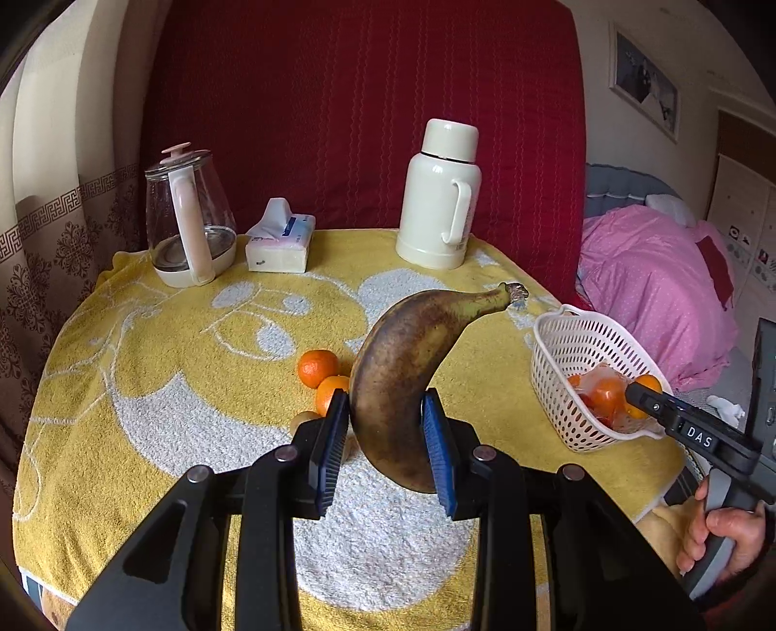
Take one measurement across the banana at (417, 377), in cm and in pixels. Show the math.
True size ≈ 8.1 cm
Endpoints: (375, 468), (458, 292)
Size in the image = √((458 − 375)² + (468 − 292)²) = 195 px
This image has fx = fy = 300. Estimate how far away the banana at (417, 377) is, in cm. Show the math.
Distance from the camera = focal length × true size / size in the image = 300 × 8.1 / 195 = 12.5 cm
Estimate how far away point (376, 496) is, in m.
0.196
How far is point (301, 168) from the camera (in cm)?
82.3
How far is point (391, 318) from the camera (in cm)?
12.2
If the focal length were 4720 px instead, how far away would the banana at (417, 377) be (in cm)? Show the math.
Distance from the camera = focal length × true size / size in the image = 4720 × 8.1 / 195 = 196.1 cm
